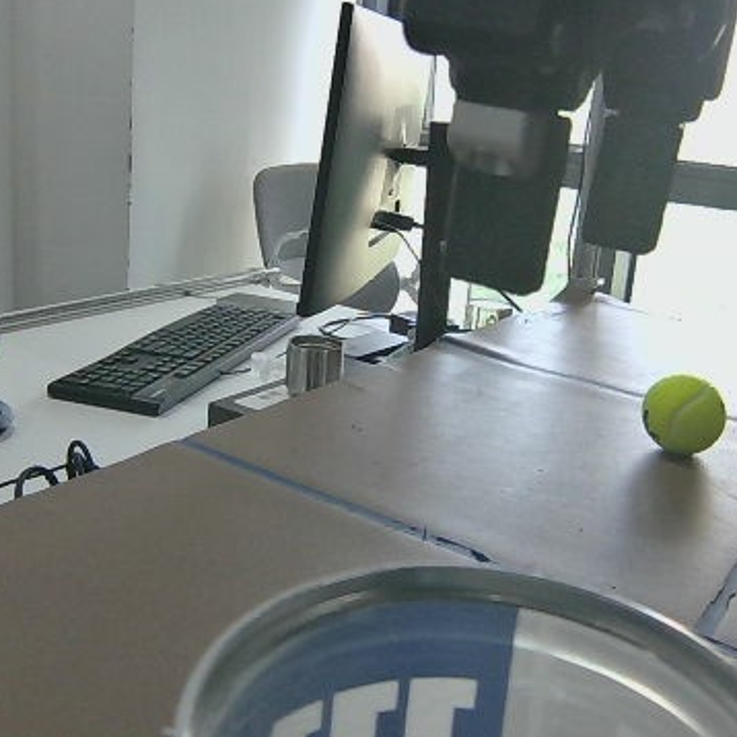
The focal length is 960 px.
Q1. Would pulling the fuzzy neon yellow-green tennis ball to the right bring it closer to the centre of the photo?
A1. no

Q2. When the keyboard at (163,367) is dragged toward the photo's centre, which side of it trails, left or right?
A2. left

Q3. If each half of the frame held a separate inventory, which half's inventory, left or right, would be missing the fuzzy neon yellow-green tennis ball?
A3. left

